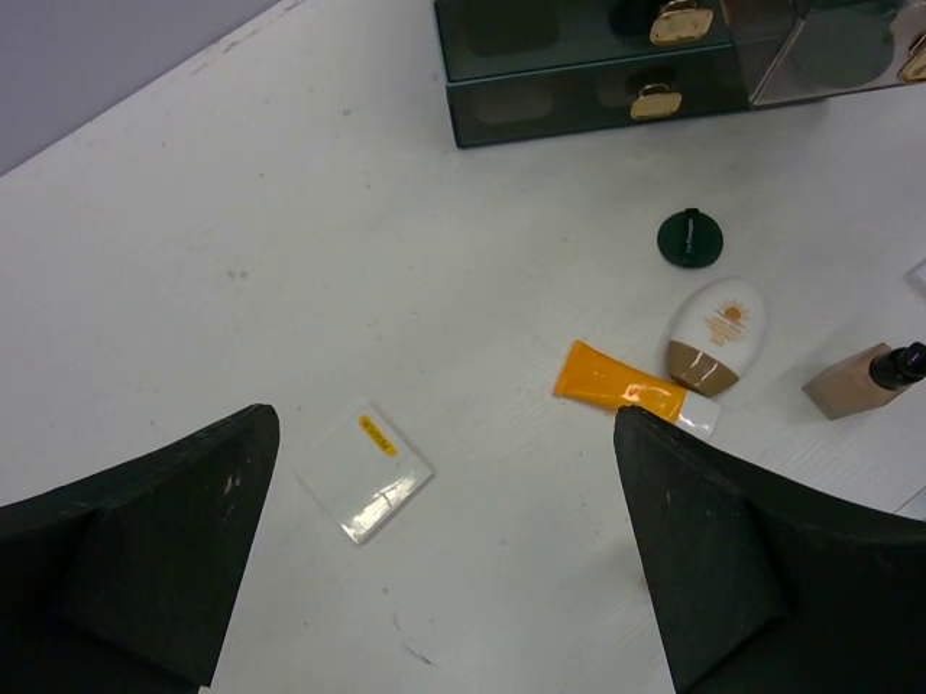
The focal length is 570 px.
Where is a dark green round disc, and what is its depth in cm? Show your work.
Location: (689, 239)
Endpoints: (657, 238), (722, 238)
Apparent span = 722 - 657 = 65 px
Actual span ~ 5.2 cm
Distance = focal length * actual span / apparent span = 570 * 5.2 / 65 = 45.6 cm
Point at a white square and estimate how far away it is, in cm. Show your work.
Location: (362, 473)
Endpoints: (326, 507), (400, 436)
Apparent span = sqrt((400 - 326)**2 + (507 - 436)**2) = 103 px
Actual span ~ 7.5 cm
Distance = focal length * actual span / apparent span = 570 * 7.5 / 103 = 41.5 cm
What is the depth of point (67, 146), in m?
0.538
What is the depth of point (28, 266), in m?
0.506
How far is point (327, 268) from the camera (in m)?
0.481
